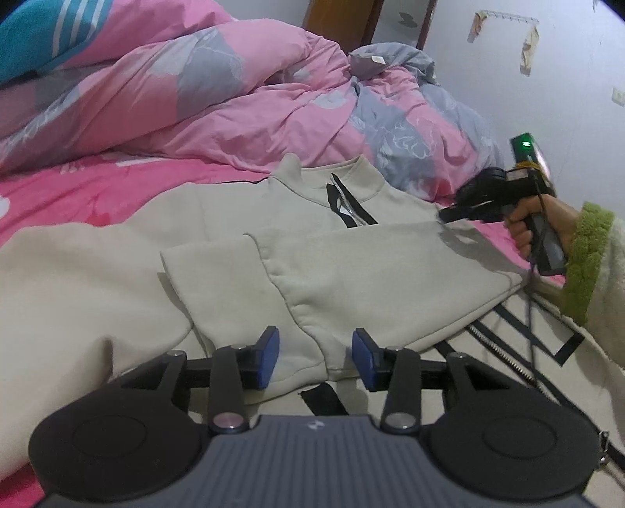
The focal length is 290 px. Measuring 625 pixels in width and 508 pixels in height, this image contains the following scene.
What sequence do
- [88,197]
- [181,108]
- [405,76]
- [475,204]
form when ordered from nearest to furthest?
[88,197] → [475,204] → [181,108] → [405,76]

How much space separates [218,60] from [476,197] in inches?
17.24

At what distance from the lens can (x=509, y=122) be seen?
4.048 feet

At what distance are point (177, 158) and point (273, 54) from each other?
289 millimetres

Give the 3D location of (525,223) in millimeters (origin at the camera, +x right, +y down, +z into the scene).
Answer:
(244, -52, 270)

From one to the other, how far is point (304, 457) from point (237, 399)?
0.088 feet

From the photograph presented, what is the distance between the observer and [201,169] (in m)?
0.372

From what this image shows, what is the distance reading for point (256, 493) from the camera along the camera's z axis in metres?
0.040

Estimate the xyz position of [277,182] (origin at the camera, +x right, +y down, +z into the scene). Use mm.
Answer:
(-45, -105, 344)

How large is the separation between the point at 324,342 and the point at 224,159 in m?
0.365

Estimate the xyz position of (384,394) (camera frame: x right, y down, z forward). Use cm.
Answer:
(3.8, 6.9, 14.7)

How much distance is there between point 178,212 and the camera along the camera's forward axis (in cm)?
22.6

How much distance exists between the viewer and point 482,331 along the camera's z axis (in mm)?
216

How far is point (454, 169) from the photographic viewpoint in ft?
1.890

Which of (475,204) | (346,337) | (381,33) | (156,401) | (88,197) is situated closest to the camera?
(156,401)

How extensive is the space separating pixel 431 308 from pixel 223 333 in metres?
0.155

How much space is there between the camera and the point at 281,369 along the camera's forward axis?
13.8 centimetres

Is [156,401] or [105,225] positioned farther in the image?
[105,225]

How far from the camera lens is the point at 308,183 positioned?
0.386 metres

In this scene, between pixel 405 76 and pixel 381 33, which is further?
pixel 381 33

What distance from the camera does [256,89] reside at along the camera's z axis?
1.514 feet

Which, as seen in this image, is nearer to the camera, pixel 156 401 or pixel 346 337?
pixel 156 401

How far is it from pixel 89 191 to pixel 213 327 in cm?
26.2
